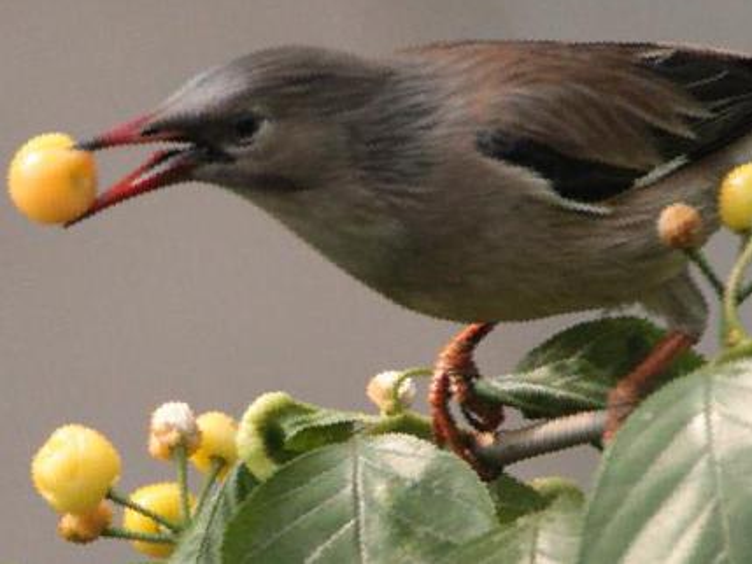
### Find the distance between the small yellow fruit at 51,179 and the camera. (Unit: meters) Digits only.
0.606

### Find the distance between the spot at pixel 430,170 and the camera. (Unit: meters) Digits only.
0.735

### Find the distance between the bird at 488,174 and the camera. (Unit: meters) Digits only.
0.740

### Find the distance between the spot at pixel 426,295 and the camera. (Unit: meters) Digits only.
0.719

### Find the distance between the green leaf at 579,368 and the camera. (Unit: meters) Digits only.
0.641

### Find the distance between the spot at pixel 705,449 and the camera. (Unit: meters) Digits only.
0.507

